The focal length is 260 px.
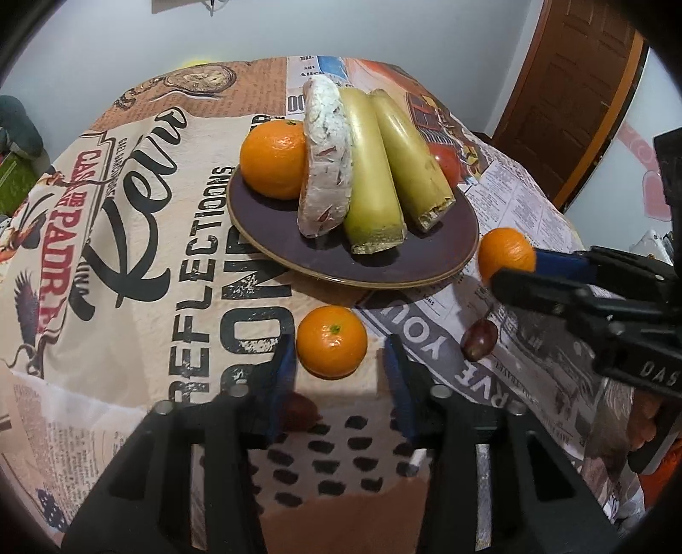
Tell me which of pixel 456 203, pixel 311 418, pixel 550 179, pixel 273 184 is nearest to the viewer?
pixel 311 418

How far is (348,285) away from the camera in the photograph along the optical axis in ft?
0.427

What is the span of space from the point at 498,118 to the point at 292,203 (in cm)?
226.4

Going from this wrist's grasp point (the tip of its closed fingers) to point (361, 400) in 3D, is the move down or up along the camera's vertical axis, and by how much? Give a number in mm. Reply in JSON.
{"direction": "down", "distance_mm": 27}

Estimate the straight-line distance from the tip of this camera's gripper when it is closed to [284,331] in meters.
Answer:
0.030

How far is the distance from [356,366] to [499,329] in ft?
0.358

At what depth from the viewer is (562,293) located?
84mm

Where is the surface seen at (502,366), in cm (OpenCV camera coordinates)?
(10.1, 5.8, 13.4)

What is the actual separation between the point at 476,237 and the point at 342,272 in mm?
106

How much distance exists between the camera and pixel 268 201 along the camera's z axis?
0.176 meters

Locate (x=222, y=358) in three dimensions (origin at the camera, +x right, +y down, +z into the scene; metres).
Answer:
(-0.061, 0.043, 0.119)

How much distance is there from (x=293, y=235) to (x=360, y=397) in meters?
0.104

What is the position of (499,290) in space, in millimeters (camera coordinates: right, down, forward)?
(77, 8, 111)

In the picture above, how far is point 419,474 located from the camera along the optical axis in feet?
0.309

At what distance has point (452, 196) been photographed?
0.166 meters

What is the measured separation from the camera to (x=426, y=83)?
123.7 centimetres

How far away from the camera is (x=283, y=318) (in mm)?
138

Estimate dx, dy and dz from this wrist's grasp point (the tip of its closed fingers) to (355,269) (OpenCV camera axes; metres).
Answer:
(0.008, -0.037, 0.017)

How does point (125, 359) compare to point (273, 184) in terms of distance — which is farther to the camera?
point (273, 184)

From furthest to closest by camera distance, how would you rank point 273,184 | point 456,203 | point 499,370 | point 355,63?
point 355,63, point 456,203, point 273,184, point 499,370

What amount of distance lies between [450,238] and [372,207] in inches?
3.03

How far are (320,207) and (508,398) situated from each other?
0.155 m

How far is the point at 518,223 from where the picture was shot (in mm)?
227

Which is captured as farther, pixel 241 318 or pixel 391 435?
pixel 241 318

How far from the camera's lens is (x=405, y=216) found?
194 millimetres

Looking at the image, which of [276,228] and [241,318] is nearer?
[241,318]

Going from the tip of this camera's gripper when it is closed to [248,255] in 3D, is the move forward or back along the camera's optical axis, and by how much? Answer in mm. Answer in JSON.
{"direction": "forward", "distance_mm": 27}
